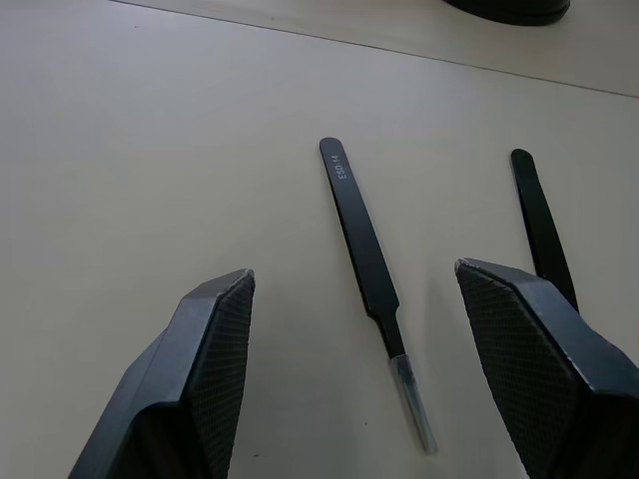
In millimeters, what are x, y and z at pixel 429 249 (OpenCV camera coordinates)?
(36, 4, 127)

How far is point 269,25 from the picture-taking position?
0.202m

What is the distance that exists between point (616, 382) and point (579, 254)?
0.307 feet

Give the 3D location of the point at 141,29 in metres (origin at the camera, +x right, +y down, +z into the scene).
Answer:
(-0.086, -0.101, 0.188)

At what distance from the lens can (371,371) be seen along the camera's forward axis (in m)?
0.102

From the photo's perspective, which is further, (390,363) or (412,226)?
(412,226)

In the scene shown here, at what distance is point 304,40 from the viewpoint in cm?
19.7

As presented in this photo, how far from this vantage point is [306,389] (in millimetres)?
97

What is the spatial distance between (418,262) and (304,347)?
1.80 inches

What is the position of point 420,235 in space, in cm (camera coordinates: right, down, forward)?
(3.4, -0.1, 13.0)

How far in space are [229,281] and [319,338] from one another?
1.34 inches

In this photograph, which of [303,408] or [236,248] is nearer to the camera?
[303,408]

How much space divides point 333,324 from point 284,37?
155mm

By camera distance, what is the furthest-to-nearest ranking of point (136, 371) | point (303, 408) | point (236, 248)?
point (236, 248) → point (303, 408) → point (136, 371)

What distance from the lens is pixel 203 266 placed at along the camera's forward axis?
114 millimetres

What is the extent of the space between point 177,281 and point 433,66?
164mm

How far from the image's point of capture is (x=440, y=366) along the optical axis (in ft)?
0.342

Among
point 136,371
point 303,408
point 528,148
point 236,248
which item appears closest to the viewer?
point 136,371

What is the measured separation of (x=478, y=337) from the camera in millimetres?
88

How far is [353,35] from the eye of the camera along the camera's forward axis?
0.676 feet

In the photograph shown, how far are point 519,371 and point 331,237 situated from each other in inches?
2.77

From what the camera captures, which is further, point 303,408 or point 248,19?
point 248,19

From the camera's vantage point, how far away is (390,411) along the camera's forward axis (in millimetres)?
97
